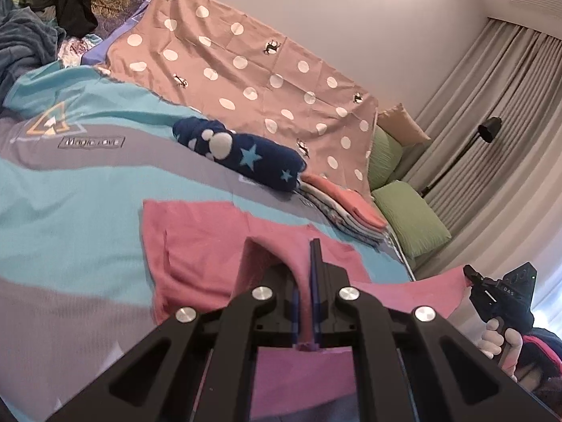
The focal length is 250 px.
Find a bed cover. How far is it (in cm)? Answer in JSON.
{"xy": [96, 176], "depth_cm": 30.9}
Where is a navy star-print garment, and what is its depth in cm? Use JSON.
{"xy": [258, 158], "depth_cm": 56.4}
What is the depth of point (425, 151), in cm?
168.1
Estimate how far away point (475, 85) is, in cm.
141.9
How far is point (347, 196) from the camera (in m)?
0.646
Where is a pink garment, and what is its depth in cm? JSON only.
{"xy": [371, 214], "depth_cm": 70.3}
